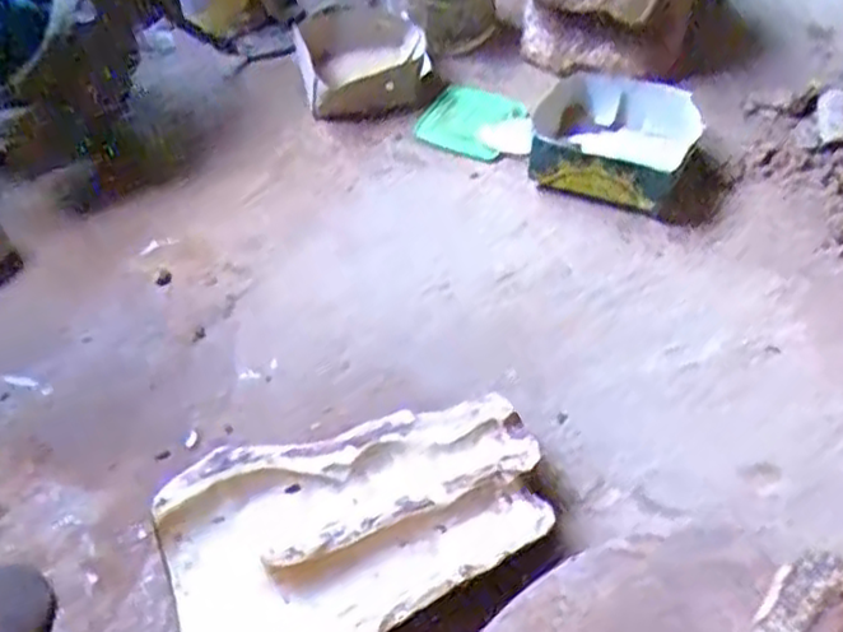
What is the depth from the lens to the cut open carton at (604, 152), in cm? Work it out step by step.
Opposite edges: (531, 114), (692, 154)
Actual size across the line of sight ≈ 22.1 cm
Apparent size = sqrt((692 - 531)^2 + (154 - 114)^2) = 166 px
Focal length ≈ 860 px
Distance from the camera = focal length * actual size / apparent size = 860 * 22.1 / 166 = 114.5 cm
